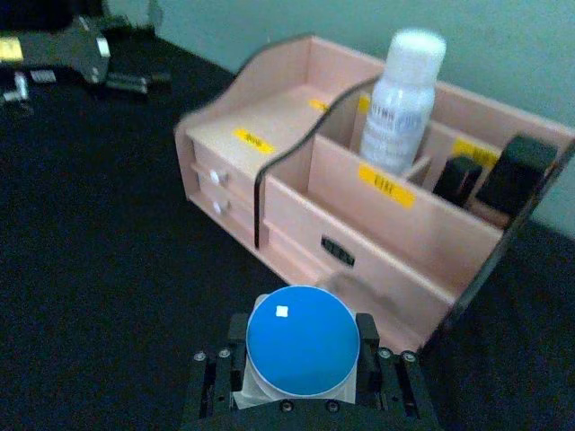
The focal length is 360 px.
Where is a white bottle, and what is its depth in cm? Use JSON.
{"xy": [404, 93], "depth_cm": 23.7}
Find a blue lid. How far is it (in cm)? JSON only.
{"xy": [310, 359], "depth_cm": 14.1}
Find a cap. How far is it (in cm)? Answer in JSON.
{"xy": [416, 54], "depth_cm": 22.2}
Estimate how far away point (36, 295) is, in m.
0.293
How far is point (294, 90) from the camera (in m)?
0.413
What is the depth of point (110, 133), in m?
0.475
